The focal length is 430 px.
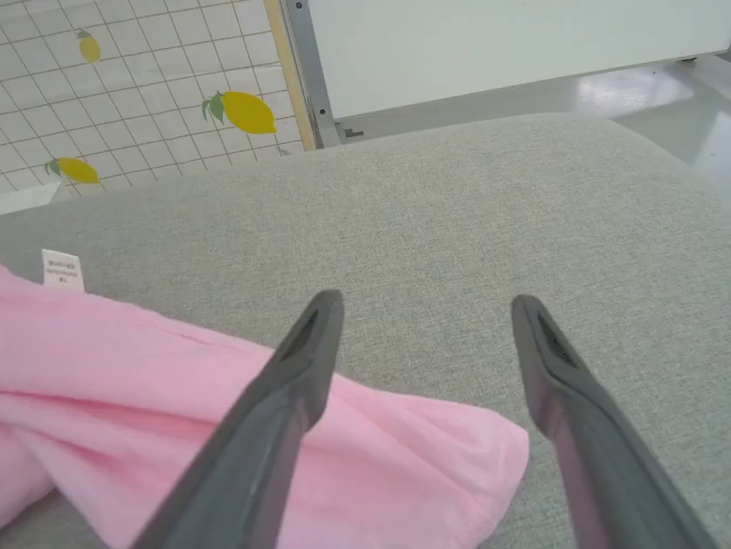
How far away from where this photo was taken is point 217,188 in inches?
13.70

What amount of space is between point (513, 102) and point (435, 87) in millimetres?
236

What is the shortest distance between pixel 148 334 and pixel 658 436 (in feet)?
0.706

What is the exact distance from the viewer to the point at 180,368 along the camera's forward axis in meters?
0.179

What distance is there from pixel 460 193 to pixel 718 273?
0.158 meters

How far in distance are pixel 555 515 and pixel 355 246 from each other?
6.69 inches

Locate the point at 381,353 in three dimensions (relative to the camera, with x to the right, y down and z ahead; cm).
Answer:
(0.8, 3.7, 20.3)

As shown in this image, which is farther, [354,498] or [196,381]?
[196,381]

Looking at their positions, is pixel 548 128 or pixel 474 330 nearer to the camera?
pixel 474 330

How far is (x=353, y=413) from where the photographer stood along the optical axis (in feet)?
0.539

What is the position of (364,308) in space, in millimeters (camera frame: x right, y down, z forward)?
(0, 18, 225)

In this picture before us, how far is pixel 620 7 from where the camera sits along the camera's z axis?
93.1 cm

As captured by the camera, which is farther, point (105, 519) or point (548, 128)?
point (548, 128)

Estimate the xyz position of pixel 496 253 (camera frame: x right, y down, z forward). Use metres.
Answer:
(0.076, -0.012, 0.243)

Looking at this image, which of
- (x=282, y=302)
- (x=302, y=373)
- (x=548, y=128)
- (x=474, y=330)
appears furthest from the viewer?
(x=548, y=128)

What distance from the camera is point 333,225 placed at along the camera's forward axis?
0.282 meters

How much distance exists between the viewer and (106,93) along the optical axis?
2.498 ft

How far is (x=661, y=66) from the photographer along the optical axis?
115.3 cm

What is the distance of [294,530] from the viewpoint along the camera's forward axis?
0.481 ft

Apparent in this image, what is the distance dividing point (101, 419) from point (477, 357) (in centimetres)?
15.3

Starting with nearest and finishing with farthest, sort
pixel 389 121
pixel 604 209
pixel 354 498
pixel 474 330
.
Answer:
pixel 354 498
pixel 474 330
pixel 604 209
pixel 389 121

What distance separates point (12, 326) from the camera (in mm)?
200

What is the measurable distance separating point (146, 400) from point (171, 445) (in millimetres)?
19
